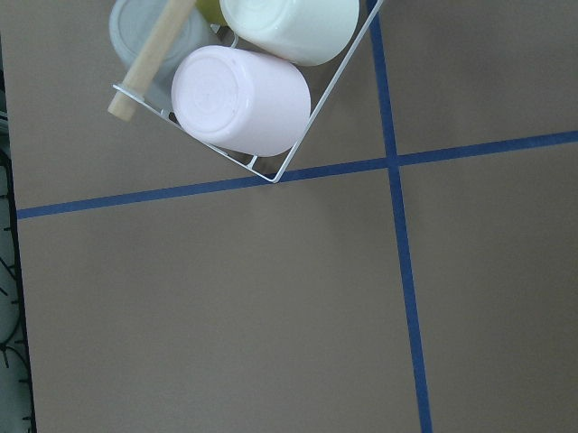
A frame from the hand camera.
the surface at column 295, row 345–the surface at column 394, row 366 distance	9.2 cm.
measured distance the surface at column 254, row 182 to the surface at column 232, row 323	13.9 cm.
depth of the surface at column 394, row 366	38.4 cm.
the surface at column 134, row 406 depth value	42.4 cm.
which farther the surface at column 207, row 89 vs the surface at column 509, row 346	The surface at column 509, row 346.
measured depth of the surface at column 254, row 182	40.7 cm.
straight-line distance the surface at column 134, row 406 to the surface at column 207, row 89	33.6 cm.
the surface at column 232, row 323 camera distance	40.9 cm.
